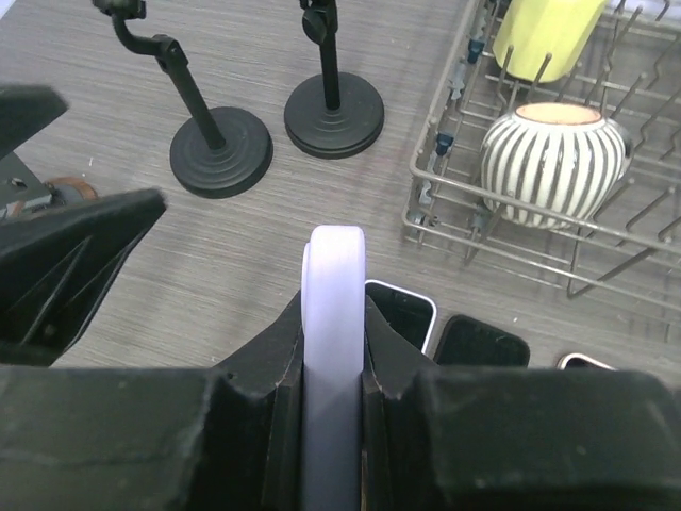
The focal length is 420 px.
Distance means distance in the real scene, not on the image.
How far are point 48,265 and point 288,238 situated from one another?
0.27m

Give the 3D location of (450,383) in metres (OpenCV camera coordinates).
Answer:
(0.009, 0.010, 0.033)

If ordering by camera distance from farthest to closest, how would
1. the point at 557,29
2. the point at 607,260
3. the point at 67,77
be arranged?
the point at 67,77
the point at 607,260
the point at 557,29

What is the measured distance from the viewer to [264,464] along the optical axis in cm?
5.9

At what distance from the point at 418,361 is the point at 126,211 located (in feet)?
0.47

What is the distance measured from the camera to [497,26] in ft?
1.58

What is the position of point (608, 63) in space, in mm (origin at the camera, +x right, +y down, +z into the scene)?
(295, -213, 457)

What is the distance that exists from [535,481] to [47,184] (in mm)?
534

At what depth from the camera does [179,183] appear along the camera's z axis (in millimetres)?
450

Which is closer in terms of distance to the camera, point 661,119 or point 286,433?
point 286,433

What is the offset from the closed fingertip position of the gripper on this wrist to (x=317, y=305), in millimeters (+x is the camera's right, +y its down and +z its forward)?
(-3, -7, -56)

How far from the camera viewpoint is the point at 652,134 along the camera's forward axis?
0.43 metres

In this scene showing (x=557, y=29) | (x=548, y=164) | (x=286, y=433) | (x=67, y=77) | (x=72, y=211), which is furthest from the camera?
(x=67, y=77)

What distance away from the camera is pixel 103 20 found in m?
0.55

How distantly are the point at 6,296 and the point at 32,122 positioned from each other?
11.2cm

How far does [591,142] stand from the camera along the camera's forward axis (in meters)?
0.28

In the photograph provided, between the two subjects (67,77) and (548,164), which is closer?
(548,164)

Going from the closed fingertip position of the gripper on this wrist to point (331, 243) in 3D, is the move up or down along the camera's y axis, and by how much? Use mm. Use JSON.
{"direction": "up", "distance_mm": 21}

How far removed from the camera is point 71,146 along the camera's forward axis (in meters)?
0.47

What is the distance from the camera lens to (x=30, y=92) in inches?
7.99

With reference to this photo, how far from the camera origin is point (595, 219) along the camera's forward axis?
40.7 centimetres

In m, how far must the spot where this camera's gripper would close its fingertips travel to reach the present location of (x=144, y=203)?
0.10

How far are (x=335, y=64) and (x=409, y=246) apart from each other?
187 millimetres

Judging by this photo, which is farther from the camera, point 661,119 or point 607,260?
point 661,119

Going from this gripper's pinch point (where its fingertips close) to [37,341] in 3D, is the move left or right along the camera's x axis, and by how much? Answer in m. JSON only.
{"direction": "left", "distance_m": 0.113}

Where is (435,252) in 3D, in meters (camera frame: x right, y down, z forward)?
(0.091, -0.002, 0.405)

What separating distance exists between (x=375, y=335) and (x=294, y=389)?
2.9 cm
